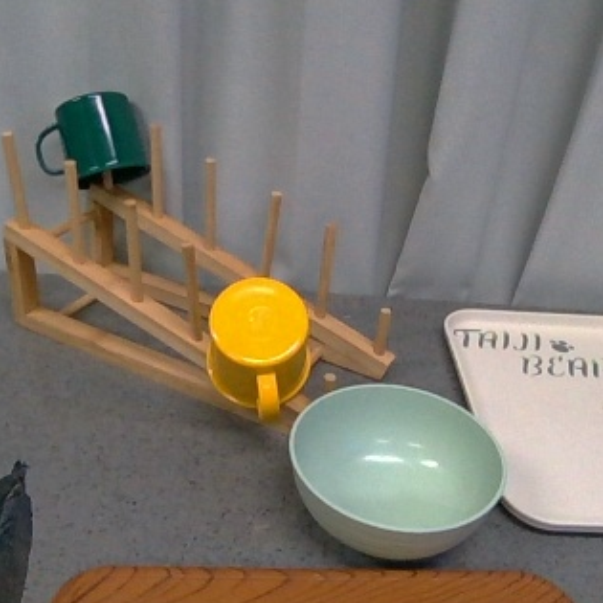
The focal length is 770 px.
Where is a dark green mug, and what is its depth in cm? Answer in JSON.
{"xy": [96, 123], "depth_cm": 65.7}
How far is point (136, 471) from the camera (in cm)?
53.6
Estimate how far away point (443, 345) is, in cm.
70.5
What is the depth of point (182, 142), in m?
0.70
